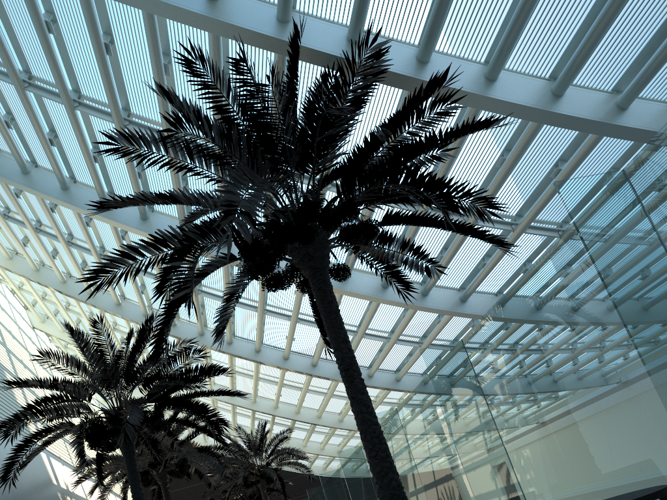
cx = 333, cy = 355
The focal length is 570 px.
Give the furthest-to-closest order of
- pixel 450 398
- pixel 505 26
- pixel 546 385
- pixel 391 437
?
pixel 391 437 → pixel 505 26 → pixel 450 398 → pixel 546 385

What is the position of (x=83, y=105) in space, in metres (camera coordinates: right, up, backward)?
(-4.55, 4.55, -10.32)

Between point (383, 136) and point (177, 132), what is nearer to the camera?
point (177, 132)

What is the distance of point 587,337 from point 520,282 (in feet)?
2.87

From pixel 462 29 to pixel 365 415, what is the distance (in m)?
33.5

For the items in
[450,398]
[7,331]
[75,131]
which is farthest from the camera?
[7,331]

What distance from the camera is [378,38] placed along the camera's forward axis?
7.64m

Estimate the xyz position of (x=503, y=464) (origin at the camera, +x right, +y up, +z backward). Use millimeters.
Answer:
(1735, -1110, -5785)

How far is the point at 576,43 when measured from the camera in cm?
743

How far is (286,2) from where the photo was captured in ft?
23.6

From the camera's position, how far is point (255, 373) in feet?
68.1

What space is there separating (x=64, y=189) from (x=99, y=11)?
525 centimetres

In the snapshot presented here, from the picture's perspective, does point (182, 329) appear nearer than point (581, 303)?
No

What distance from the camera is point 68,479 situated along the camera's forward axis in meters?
16.7

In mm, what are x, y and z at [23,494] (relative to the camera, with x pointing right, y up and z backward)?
(-6499, -2915, -11916)

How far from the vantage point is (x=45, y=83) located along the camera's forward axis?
1040cm

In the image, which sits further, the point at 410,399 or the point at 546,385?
the point at 410,399

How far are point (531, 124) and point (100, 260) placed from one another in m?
12.1

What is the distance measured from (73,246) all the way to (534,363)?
14.5 m

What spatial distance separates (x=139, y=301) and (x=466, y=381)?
1384 centimetres

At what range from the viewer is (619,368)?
13.2 feet

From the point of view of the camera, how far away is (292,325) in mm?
16154

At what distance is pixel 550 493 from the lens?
206 inches
